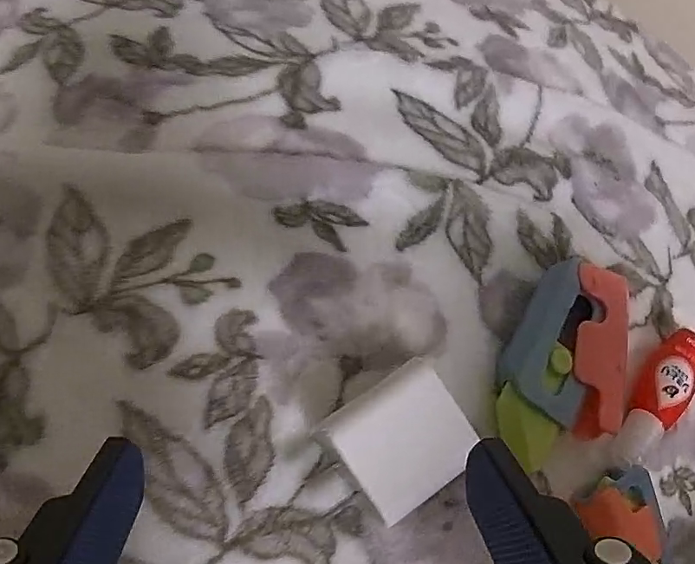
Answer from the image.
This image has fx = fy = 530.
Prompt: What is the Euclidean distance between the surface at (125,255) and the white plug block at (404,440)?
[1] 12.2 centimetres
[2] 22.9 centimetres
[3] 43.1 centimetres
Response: [1] 12.2 centimetres

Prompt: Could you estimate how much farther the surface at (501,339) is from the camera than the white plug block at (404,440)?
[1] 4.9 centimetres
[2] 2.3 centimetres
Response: [1] 4.9 centimetres

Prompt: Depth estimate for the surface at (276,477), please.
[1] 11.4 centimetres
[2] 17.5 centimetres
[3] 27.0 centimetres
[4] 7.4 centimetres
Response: [2] 17.5 centimetres

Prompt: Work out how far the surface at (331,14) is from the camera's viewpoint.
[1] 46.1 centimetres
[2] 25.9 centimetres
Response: [2] 25.9 centimetres

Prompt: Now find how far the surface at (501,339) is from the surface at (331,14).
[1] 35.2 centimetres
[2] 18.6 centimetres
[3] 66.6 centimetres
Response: [2] 18.6 centimetres

